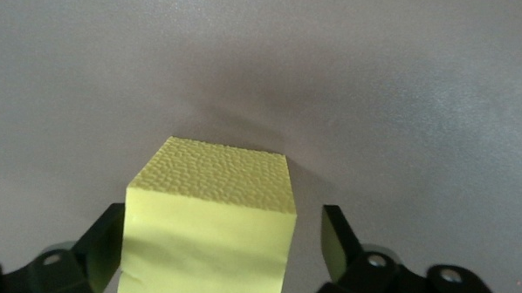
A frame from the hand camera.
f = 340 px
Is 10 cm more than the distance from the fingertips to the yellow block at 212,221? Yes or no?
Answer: Yes.
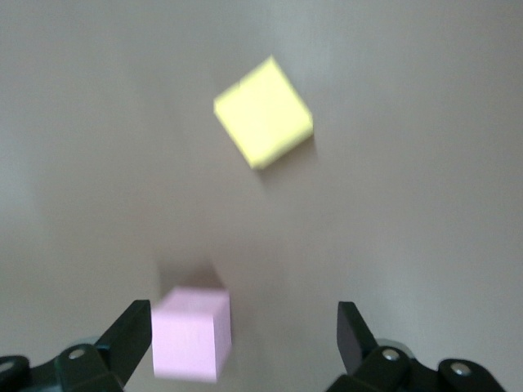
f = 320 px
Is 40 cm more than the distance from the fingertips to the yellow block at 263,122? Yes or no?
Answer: Yes.
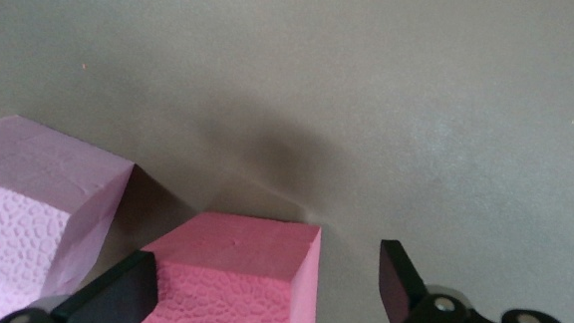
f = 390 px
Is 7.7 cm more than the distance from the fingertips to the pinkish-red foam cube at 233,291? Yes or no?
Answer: Yes.
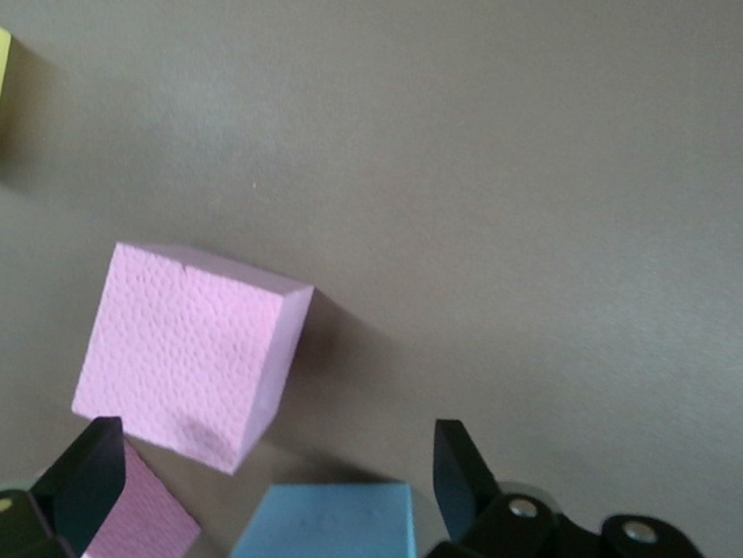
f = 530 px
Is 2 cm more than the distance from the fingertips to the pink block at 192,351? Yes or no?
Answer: No.
